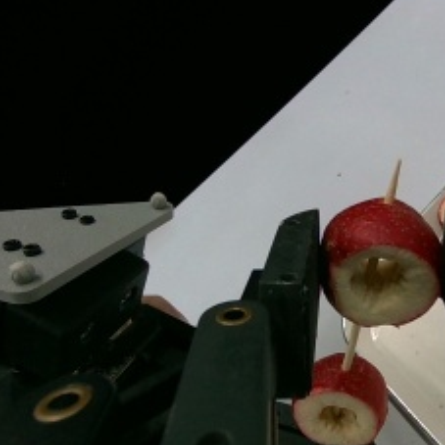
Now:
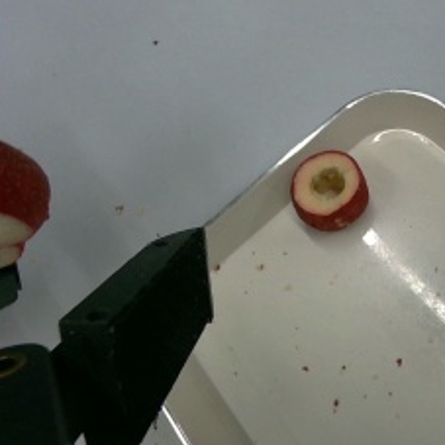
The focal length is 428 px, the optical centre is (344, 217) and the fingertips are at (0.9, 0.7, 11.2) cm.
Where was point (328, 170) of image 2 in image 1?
out of view
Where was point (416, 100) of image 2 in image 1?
out of view
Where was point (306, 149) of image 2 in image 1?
out of view
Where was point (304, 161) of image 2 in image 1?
[444, 199]
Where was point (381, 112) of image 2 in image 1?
out of view
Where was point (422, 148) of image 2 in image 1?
out of view
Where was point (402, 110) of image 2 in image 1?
out of view
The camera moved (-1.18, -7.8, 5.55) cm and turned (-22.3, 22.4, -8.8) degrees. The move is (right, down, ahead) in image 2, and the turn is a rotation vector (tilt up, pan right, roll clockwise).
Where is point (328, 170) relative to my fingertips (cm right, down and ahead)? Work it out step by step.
In image 1: out of view, so can't triangulate
Depth ≈ 16.3 cm
Right of the camera = (x - centre x) × depth / focal length = (328 - 344) × 16.3 / 428 = -0.6 cm
Down from the camera = (y - centre y) × depth / focal length = (170 - 217) × 16.3 / 428 = -1.8 cm
From the fingertips = (right, down, depth) - fingertips = (-0.6, -1.8, 16.3) - (0.9, 0.7, 11.2) = (-1.5, -2.5, 5.1) cm
Would the fingertips close on that exact spot? no
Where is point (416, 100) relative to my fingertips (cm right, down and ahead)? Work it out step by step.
In image 1: out of view, so can't triangulate
Depth ≈ 17.4 cm
Right of the camera = (x - centre x) × depth / focal length = (416 - 344) × 17.4 / 428 = 2.9 cm
Down from the camera = (y - centre y) × depth / focal length = (100 - 217) × 17.4 / 428 = -4.8 cm
From the fingertips = (right, down, depth) - fingertips = (2.9, -4.8, 17.4) - (0.9, 0.7, 11.2) = (2.0, -5.5, 6.2) cm
Would the fingertips close on that exact spot? no
